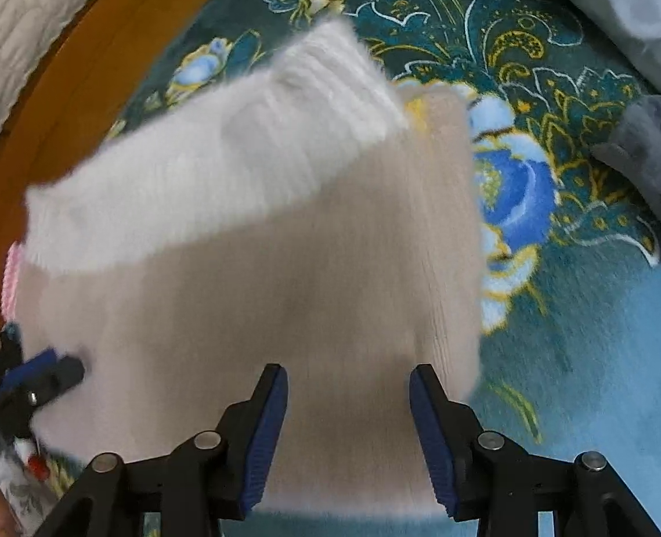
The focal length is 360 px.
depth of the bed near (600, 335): 7 inches
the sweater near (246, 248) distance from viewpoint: 6 inches
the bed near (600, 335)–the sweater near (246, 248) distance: 9 inches
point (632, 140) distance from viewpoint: 6 inches
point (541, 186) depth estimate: 8 inches
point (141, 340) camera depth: 7 inches
